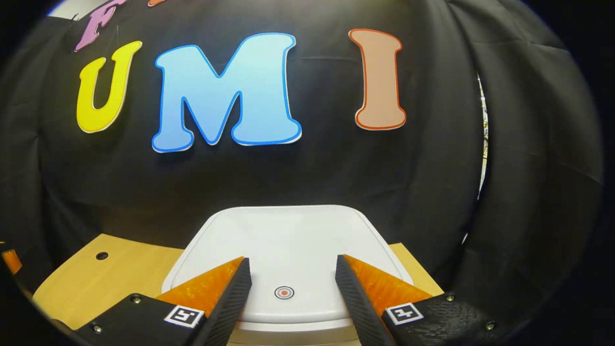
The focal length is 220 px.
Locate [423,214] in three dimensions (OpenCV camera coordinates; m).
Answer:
(0.349, 0.138, 0.547)

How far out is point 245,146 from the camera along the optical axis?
0.435 meters

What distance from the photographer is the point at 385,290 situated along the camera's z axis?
0.307 ft

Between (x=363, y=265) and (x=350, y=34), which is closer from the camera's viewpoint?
(x=363, y=265)

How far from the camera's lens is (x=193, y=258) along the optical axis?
0.531ft

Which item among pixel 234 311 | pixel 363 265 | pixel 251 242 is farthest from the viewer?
pixel 251 242

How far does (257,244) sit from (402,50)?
0.592 meters

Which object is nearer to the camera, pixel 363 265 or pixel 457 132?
pixel 363 265

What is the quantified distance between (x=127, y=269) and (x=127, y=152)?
389 mm

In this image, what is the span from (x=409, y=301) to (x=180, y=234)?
0.601m

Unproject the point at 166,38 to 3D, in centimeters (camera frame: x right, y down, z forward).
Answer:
(-35.7, -40.4, 34.0)

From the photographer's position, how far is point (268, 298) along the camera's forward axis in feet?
0.404

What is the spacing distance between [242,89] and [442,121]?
1.710 feet

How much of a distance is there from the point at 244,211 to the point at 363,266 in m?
0.186

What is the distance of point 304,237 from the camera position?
21.4 cm

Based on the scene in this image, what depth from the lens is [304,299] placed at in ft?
0.409

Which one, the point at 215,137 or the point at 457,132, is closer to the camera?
the point at 215,137

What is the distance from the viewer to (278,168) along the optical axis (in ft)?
1.511

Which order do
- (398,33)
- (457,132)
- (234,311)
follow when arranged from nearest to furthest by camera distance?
(234,311), (398,33), (457,132)

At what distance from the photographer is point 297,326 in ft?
0.335

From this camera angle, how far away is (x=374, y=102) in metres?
0.450

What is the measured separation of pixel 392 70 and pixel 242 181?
1.570ft

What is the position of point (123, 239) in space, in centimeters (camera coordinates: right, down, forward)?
(-64.9, 27.3, 49.2)
